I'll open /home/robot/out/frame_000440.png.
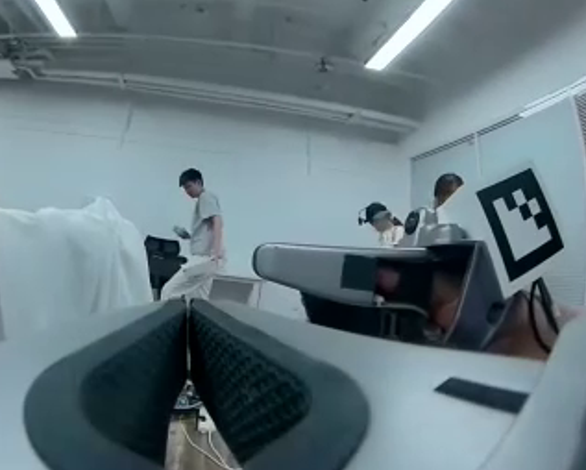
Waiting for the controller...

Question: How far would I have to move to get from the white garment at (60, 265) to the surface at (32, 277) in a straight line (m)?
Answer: 0.04 m

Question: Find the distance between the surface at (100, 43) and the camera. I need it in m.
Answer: 2.55 m

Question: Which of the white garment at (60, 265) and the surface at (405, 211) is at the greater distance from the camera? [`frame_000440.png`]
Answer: The surface at (405, 211)

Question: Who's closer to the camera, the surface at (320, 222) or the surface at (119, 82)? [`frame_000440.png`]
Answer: The surface at (119, 82)

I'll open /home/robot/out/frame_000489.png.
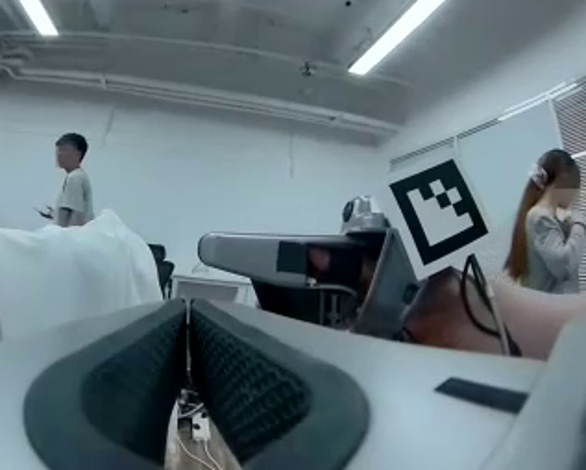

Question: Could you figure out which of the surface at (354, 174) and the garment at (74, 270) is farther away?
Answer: The surface at (354, 174)

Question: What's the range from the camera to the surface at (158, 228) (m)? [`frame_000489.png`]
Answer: 3.27 m

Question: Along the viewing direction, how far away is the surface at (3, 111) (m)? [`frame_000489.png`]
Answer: 2.18 m

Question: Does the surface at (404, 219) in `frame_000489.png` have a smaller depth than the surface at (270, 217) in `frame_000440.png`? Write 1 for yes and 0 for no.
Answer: 1

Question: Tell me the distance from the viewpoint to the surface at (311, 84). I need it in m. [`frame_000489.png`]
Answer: 3.86 m

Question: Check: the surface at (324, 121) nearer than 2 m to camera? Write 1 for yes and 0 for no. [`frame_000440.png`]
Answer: 0

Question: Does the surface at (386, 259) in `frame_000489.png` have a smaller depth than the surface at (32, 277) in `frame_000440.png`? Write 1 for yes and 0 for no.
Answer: 1

